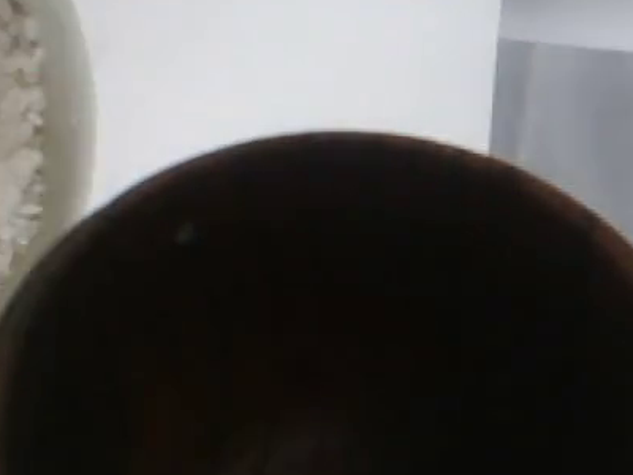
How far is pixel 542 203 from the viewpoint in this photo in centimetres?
9.4

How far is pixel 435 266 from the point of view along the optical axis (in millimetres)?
109

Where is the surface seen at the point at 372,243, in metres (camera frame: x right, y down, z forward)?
(0.008, 0.001, 0.110)

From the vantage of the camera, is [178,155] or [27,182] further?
[178,155]

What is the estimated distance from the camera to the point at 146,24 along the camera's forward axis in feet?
0.739

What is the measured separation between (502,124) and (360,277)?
1.558 ft

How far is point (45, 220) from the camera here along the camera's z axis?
16.4 cm

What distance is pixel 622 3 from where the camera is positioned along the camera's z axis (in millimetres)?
458

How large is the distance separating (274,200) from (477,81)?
34.7 centimetres

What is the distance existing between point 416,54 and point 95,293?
0.298 m

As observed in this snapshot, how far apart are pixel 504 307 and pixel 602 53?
445 millimetres

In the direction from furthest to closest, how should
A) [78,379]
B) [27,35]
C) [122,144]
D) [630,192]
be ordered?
[630,192], [122,144], [27,35], [78,379]

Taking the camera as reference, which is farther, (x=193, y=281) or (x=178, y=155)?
(x=178, y=155)

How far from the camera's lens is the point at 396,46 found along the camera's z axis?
348 mm

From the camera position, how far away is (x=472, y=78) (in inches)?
16.59

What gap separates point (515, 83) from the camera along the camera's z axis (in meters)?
0.546

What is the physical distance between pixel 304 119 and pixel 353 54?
41 mm

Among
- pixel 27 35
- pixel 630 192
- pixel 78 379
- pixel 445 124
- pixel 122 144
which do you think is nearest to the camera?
pixel 78 379

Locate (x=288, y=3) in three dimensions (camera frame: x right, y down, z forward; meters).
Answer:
(-0.010, -0.085, 0.278)

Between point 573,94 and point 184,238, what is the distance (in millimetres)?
471

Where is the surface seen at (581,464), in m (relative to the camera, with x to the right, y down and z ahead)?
(0.032, 0.027, 0.098)

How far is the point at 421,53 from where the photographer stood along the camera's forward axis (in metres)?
0.369

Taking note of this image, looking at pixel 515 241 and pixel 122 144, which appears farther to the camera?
pixel 122 144
